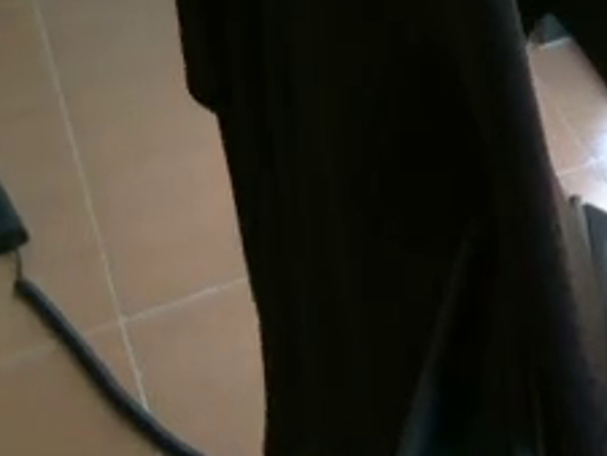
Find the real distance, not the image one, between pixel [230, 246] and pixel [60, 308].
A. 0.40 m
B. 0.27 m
B
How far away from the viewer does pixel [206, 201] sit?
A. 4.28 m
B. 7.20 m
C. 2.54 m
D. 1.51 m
D
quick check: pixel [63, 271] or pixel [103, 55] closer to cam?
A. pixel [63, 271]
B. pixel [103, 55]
A
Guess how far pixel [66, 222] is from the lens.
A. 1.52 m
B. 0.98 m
A
